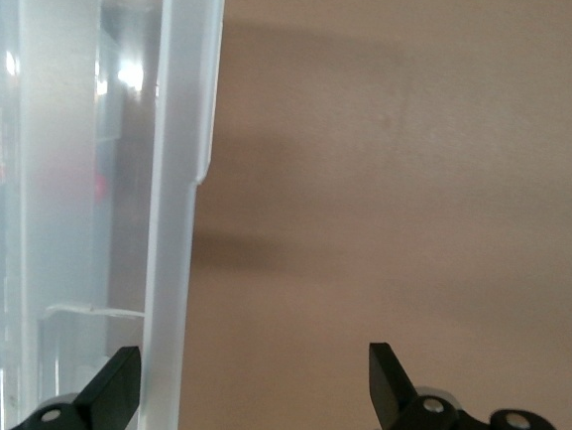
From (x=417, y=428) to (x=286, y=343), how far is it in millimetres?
238

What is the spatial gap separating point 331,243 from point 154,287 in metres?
0.185

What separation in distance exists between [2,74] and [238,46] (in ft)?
0.496

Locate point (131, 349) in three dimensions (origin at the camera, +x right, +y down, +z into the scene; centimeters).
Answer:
(-5.8, 5.0, 14.3)

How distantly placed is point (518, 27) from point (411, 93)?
8.8 cm

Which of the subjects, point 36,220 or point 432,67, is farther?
point 432,67

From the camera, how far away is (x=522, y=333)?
1.065 ft

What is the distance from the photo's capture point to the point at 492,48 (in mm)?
277

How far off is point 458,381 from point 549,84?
251 millimetres

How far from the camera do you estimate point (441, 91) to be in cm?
28.3

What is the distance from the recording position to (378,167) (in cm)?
29.5

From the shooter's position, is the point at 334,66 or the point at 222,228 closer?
the point at 334,66

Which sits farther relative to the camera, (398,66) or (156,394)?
(398,66)

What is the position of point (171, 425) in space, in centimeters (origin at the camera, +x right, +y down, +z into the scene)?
(-4.6, 8.4, 15.2)

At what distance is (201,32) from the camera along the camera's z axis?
0.133 m

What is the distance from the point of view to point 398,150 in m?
0.292

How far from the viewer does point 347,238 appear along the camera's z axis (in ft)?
1.006

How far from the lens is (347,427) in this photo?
34.2 cm

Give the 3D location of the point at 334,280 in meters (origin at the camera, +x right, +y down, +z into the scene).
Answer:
(0.039, 0.053, 0.314)

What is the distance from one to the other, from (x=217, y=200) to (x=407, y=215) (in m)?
0.150

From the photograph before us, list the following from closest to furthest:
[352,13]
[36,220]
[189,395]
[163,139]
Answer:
[163,139] < [36,220] < [352,13] < [189,395]

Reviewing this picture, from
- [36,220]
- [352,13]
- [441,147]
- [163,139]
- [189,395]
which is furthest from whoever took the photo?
[189,395]

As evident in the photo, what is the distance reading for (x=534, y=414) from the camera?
0.318 ft
